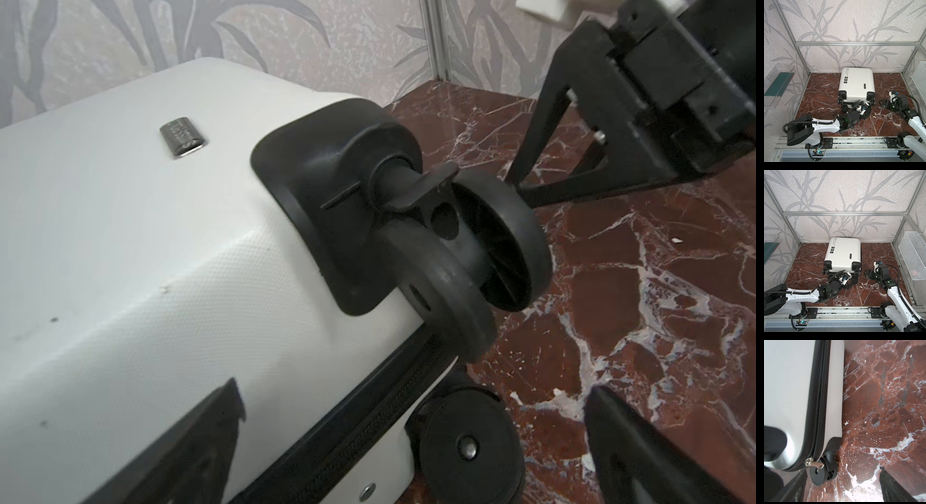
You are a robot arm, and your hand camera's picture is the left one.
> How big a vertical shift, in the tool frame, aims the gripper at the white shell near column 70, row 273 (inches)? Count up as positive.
0.8
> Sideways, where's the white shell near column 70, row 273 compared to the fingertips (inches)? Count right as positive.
-4.2
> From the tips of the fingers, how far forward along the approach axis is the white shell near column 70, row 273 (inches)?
1.2
